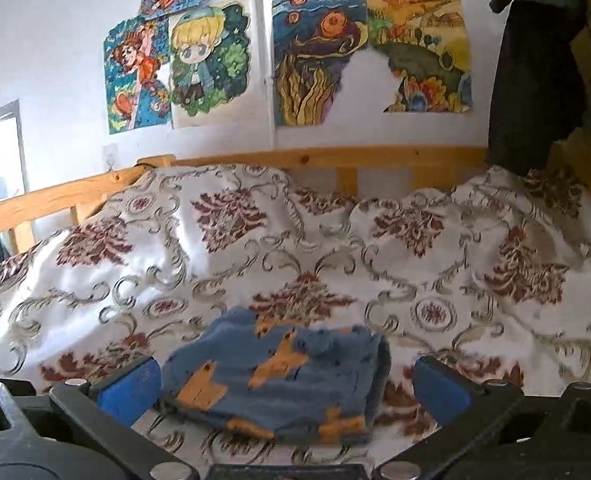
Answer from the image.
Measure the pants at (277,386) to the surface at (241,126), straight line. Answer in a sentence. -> It's about 33.8 in.
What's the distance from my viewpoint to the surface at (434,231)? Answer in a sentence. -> The surface at (434,231) sits about 27.1 in away.
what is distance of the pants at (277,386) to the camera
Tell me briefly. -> Roughly 14.1 in from the viewpoint.
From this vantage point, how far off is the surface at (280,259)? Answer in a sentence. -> It's 27.7 in away.
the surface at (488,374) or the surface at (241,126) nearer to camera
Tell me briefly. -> Going with the surface at (488,374).
